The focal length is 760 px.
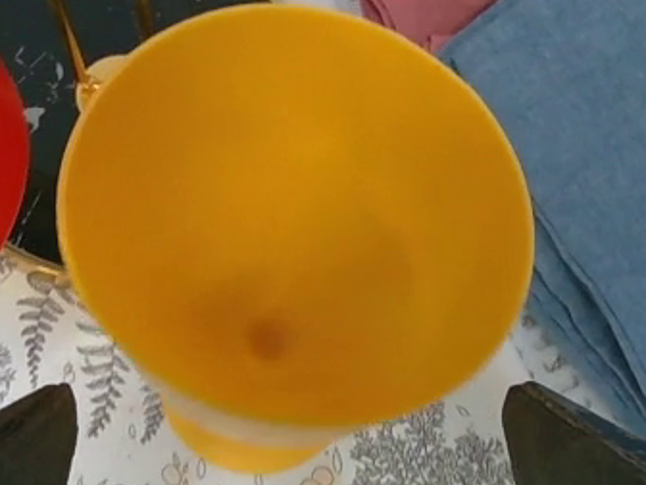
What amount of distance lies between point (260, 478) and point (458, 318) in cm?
15.2

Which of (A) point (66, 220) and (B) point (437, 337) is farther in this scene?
(B) point (437, 337)

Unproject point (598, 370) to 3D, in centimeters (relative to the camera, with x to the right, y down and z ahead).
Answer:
(10.3, 4.8, 28.2)

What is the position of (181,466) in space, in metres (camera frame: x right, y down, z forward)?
(-0.052, 0.083, 0.271)

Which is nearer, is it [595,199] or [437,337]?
[437,337]

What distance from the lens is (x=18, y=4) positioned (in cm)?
30.7

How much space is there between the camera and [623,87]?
28.3 cm

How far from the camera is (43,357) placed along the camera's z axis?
0.913 feet

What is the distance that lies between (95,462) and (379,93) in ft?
0.591

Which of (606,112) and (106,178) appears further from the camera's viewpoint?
(606,112)

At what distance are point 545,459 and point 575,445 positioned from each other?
1.5cm

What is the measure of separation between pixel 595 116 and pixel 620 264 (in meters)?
0.056

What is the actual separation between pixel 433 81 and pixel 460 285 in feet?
0.137

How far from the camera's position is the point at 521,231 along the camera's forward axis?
0.465ft

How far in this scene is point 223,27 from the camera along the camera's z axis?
0.149 m

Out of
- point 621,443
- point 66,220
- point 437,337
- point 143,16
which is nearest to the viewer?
point 621,443

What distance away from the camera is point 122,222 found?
14.9 centimetres

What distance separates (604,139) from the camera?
284 millimetres

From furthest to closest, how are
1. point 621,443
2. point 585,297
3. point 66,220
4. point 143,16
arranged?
point 585,297
point 143,16
point 66,220
point 621,443

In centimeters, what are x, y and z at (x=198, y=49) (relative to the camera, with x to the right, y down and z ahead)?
(-2.4, -3.7, 14.8)

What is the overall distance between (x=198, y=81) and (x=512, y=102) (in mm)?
171

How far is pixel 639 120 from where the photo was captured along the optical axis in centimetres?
28.0

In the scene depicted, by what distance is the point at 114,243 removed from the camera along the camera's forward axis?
14.7cm
